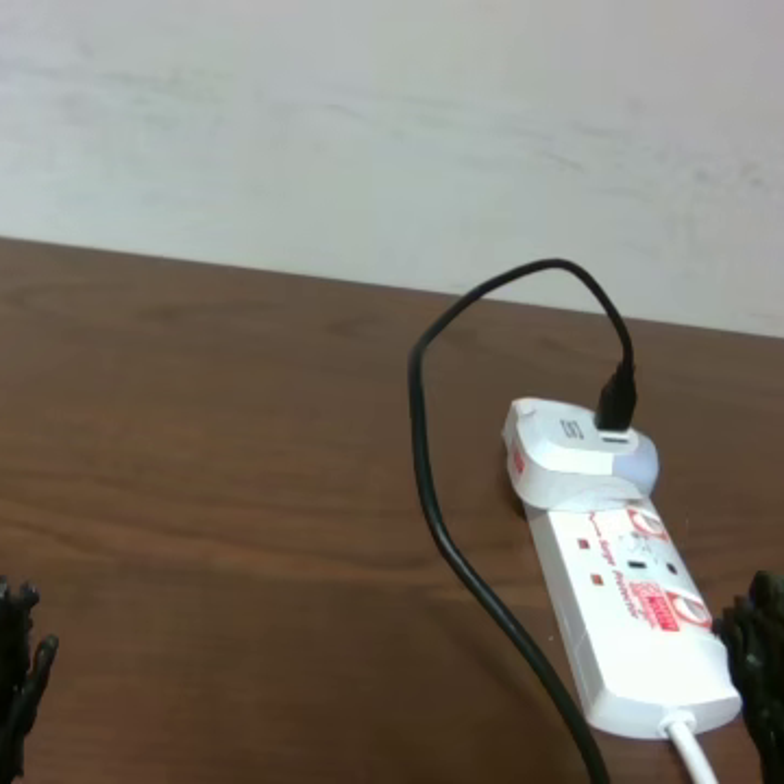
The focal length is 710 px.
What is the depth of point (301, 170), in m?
0.569
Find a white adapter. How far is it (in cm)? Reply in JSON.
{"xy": [645, 652], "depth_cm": 27.5}
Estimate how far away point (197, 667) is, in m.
0.272
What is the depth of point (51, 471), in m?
0.358
